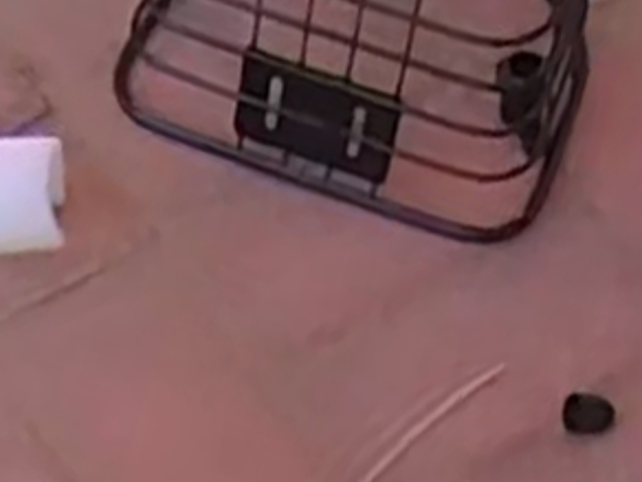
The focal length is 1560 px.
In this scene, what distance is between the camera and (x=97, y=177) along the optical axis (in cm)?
80.8

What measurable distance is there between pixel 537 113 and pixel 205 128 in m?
0.17

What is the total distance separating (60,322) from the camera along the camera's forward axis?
760 mm

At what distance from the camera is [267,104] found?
794mm

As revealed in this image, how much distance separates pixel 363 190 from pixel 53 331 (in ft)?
0.57

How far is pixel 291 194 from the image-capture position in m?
0.81

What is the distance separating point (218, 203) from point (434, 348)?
0.444ft

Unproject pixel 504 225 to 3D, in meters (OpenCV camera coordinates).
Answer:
(0.094, -0.008, 0.797)

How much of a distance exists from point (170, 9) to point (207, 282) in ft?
0.45

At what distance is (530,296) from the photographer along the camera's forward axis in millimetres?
780

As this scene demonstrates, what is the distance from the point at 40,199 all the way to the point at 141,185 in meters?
0.06

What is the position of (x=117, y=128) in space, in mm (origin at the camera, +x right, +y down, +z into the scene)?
(-108, -59, 833)

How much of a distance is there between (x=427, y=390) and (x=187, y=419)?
115 millimetres

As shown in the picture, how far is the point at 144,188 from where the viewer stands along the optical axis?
0.81 metres

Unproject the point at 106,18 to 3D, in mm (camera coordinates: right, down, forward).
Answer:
(-119, -123, 878)

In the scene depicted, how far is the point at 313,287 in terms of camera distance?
775 millimetres

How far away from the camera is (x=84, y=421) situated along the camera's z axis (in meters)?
0.73

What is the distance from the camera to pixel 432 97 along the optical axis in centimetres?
76.1
